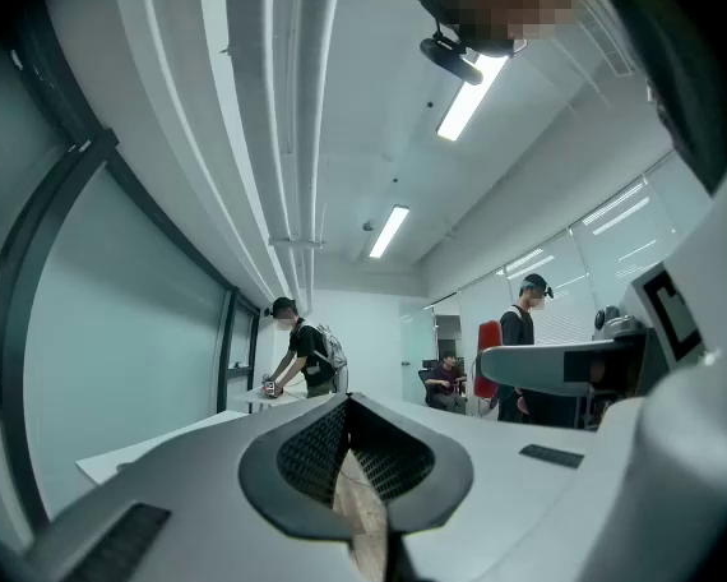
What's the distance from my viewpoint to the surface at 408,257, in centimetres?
447.4 cm
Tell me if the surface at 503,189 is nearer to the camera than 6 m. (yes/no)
Yes
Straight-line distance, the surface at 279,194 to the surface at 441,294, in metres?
3.839 m
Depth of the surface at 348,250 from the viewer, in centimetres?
405.9 cm
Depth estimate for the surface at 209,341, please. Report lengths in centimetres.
136.3 cm
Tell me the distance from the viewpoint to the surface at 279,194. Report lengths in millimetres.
988 mm
